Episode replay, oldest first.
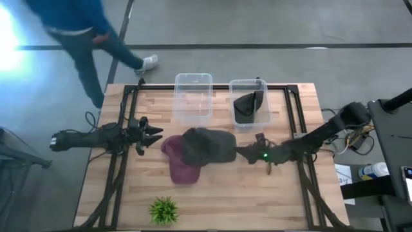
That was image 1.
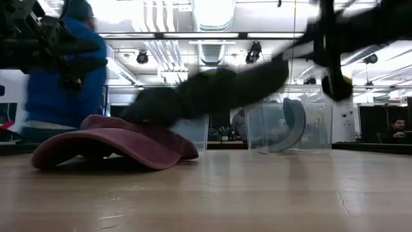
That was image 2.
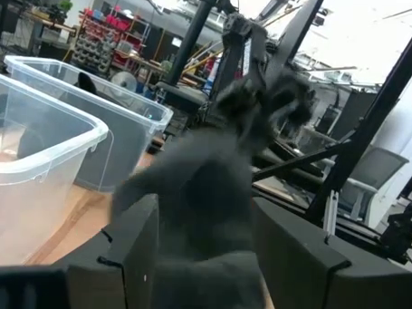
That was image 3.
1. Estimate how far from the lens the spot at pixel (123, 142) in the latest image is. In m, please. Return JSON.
{"answer_m": 0.446}
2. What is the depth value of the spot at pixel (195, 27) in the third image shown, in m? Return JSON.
{"answer_m": 1.056}
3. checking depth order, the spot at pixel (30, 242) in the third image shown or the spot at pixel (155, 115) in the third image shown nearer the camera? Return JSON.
{"answer": "spot at pixel (30, 242) in the third image shown"}
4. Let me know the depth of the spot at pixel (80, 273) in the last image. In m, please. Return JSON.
{"answer_m": 0.035}
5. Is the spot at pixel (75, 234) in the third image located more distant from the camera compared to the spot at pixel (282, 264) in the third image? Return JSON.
{"answer": true}
